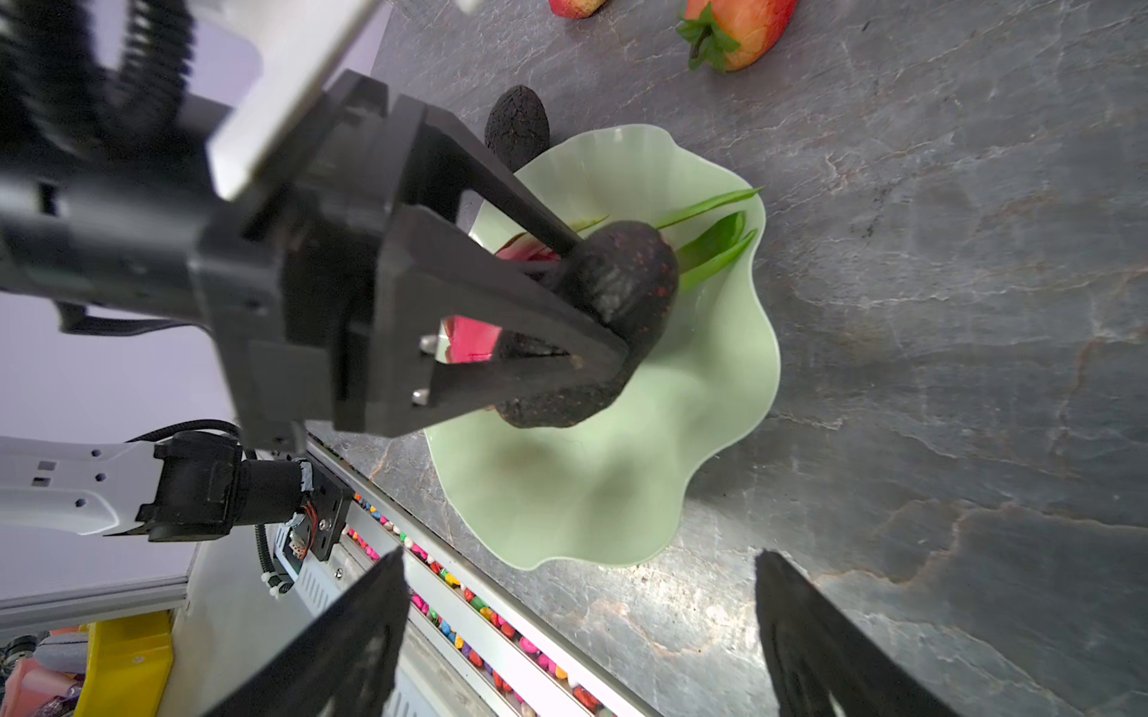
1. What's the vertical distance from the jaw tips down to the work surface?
138 mm
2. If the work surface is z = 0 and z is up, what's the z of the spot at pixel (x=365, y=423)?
164 mm
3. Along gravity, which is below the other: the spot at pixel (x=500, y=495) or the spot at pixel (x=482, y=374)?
the spot at pixel (x=500, y=495)
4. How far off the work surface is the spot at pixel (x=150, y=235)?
214 mm
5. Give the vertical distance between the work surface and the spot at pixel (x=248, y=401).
191 mm
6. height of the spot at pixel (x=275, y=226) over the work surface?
201 mm
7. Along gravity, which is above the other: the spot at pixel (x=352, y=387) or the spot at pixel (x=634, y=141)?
the spot at pixel (x=352, y=387)
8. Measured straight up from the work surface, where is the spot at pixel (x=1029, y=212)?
0 mm
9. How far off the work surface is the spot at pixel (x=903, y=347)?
0 mm
